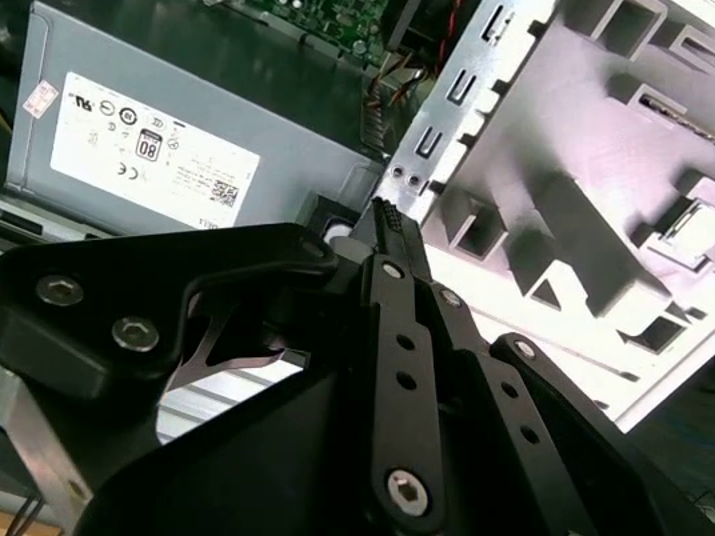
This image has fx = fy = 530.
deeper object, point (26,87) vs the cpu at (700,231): the cpu at (700,231)
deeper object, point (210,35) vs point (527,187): point (527,187)
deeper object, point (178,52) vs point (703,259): point (703,259)
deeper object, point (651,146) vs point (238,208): point (651,146)
